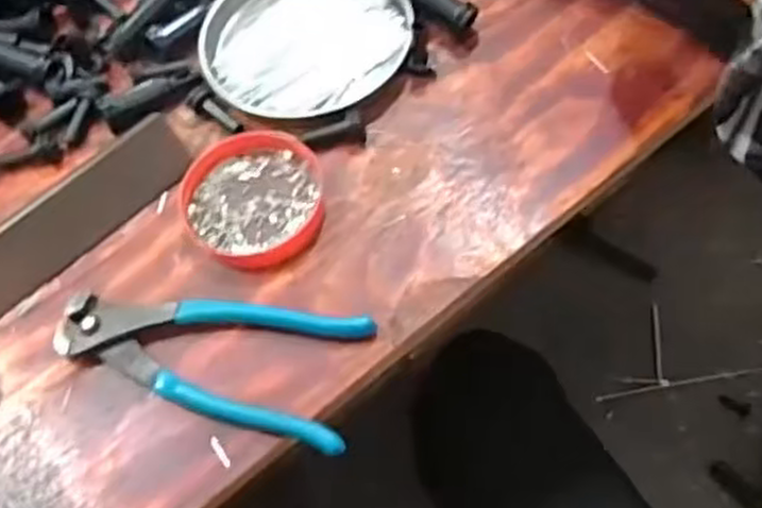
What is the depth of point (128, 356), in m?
0.411
